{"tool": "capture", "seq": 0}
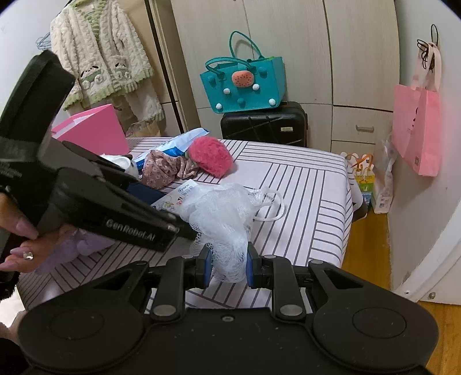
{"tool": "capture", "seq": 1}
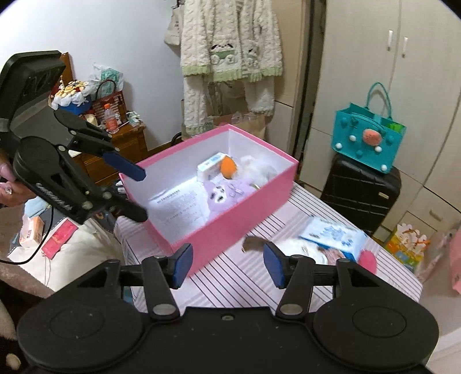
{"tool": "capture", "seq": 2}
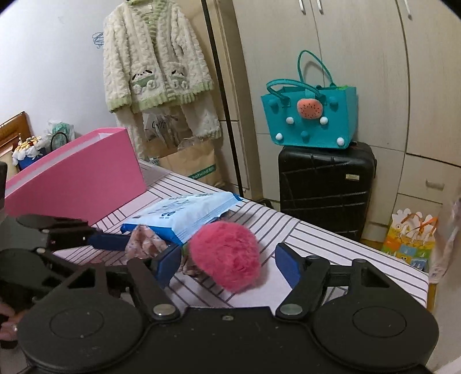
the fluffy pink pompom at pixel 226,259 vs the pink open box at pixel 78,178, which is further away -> pink open box
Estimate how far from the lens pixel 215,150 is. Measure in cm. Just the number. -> 133
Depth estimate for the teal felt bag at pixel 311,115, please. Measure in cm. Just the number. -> 59
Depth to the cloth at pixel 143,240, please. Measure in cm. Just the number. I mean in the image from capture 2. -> 17
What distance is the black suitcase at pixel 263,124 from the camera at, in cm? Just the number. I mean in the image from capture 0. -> 79
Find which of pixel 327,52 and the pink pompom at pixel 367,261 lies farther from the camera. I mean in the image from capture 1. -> pixel 327,52
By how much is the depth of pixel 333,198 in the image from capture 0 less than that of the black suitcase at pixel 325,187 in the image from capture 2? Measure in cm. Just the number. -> 47
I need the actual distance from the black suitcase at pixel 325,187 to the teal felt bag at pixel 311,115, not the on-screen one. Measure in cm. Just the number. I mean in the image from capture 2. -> 24
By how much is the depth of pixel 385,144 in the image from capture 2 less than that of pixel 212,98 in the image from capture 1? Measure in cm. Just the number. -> 83
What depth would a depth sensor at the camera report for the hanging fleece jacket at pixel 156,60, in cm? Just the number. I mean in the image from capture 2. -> 83
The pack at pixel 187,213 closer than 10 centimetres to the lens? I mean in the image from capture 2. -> No.
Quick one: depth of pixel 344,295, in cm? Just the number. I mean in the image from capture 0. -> 6
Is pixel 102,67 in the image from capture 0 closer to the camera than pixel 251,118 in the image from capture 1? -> Yes.
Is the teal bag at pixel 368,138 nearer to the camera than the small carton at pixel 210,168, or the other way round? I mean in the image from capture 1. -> small carton
